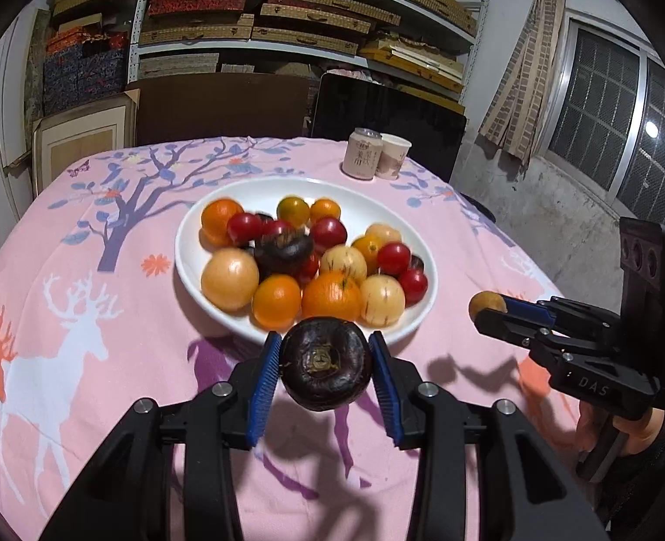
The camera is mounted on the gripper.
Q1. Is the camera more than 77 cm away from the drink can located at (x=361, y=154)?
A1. No

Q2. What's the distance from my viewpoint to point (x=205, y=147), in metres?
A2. About 0.459 m

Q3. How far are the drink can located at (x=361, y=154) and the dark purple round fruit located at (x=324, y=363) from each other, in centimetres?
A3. About 43.1 cm

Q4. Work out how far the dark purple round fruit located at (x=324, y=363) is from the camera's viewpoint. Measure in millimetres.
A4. About 105 mm

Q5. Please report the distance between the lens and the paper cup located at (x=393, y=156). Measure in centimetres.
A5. About 48.5 cm

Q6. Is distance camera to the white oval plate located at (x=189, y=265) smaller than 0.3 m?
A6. Yes

